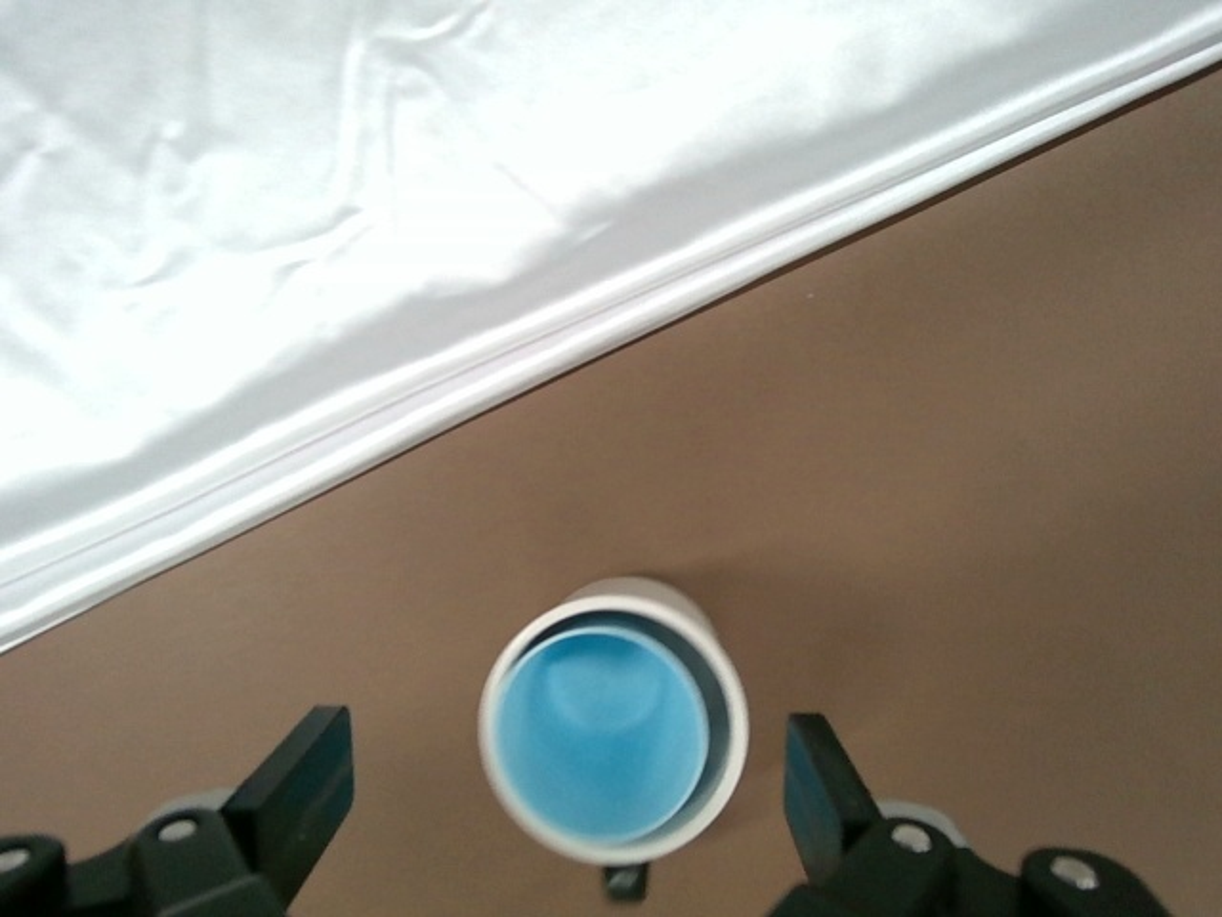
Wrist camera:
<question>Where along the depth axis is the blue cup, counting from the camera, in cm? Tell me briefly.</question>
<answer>Its depth is about 30.6 cm.</answer>
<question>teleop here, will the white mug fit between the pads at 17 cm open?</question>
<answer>Yes</answer>
